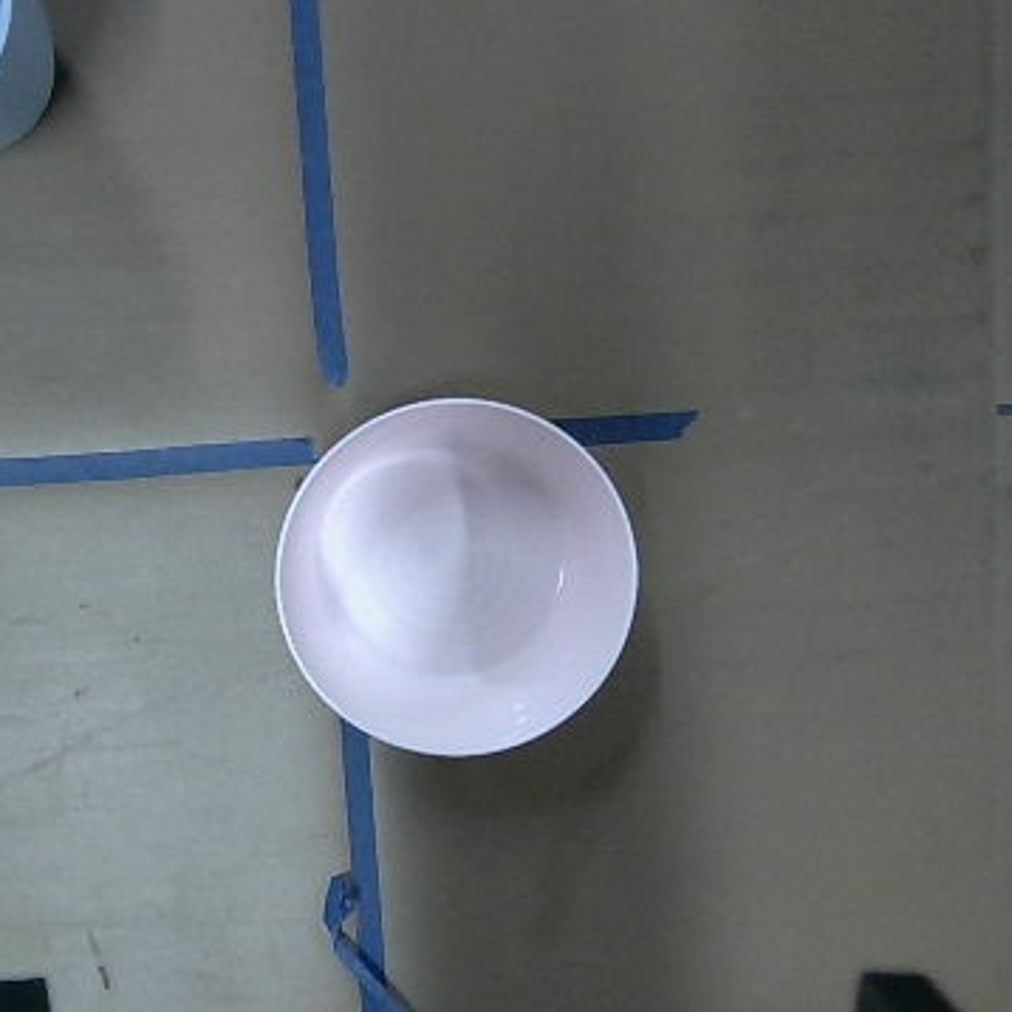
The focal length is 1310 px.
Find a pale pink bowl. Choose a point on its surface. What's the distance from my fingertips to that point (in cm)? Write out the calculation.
Where the fingertips would meet: at (459, 989), depth ≈ 16.0 cm
Pale pink bowl: at (459, 580), depth ≈ 47.3 cm
Ahead = object depth - fingertip depth = 47.3 - 16.0 = 31.3 cm
Right of the fingertips ≈ 2.3 cm
Down from the fingertips ≈ -3.4 cm
Total distance = √(ahead² + right² + down²) = √(31.3² + 2.3² + (-3.4)²) = 31.6 cm
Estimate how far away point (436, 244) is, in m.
0.46
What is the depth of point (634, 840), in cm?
49.0
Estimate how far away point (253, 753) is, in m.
0.49
